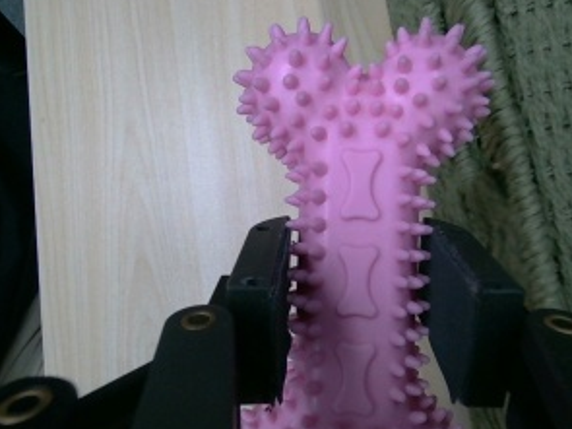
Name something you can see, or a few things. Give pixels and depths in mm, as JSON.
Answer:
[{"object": "bone toy", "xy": [359, 239], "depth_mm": 73}]

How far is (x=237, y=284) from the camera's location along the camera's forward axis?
6.6 cm

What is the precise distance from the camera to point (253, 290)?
0.064 meters

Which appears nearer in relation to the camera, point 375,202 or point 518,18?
point 375,202

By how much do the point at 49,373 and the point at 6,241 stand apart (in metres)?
0.139

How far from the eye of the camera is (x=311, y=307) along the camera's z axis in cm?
7.5

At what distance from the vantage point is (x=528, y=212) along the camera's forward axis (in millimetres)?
217

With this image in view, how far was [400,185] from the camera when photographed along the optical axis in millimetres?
73

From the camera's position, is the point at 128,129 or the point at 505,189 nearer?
the point at 505,189

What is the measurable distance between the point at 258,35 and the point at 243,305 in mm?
243

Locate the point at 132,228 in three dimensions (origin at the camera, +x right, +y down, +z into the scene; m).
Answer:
(-0.094, 0.008, 0.268)

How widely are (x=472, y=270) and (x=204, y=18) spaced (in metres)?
0.272

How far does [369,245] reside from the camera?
0.239ft

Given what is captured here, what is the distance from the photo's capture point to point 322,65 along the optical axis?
7.5 centimetres

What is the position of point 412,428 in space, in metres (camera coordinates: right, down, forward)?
(0.022, 0.037, 0.071)

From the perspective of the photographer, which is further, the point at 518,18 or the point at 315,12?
the point at 315,12

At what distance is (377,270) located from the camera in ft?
0.238

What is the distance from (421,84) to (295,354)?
0.054 m
